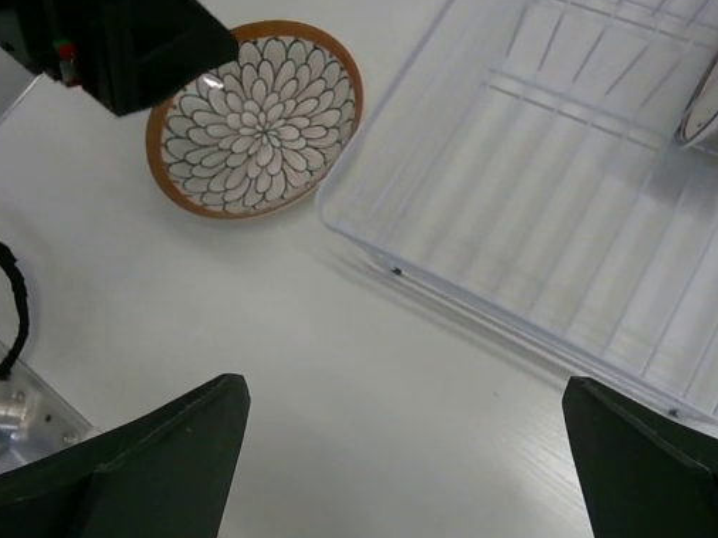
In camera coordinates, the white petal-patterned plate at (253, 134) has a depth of 20.5in.
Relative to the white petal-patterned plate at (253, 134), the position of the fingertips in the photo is lower.
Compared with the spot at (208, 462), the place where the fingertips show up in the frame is higher.
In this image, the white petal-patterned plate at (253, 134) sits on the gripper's left.
